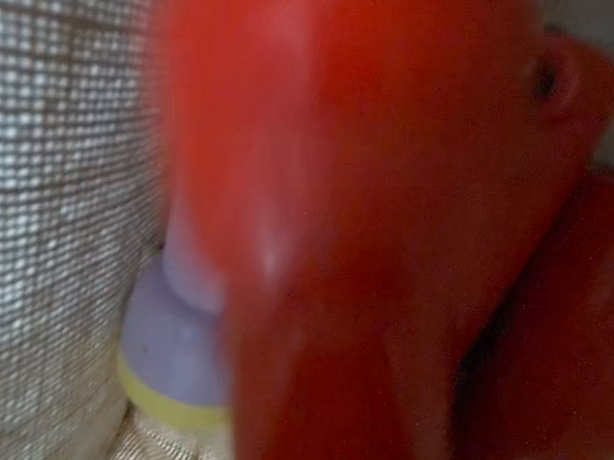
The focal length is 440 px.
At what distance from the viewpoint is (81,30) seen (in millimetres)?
80

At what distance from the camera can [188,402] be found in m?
0.115

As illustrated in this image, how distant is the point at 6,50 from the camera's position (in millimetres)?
70

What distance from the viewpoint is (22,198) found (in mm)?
85

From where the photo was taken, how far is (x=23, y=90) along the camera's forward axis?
7.5 centimetres

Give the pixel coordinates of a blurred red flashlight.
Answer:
(342, 259)

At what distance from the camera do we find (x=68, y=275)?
10.3cm

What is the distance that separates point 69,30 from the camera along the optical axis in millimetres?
77
